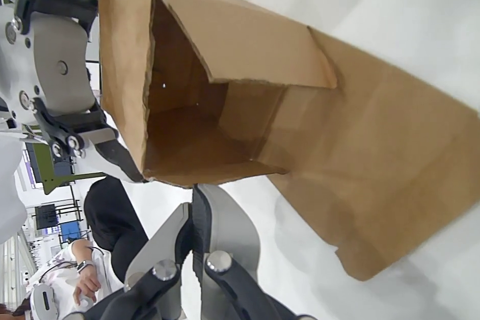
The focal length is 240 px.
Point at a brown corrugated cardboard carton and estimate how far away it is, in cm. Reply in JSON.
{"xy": [334, 154], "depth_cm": 12.1}
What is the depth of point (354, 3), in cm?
9.8
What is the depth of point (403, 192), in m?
0.098
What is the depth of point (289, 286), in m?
0.165
